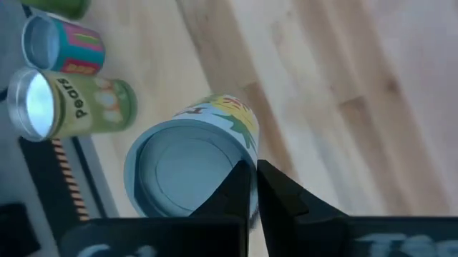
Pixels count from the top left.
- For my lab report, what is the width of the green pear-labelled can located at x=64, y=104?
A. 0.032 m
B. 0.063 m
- B
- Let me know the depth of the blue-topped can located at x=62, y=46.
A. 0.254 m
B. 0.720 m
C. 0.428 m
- A
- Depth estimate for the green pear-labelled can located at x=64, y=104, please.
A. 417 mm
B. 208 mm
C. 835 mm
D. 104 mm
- B
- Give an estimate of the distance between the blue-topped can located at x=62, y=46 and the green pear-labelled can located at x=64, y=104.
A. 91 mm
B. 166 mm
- A
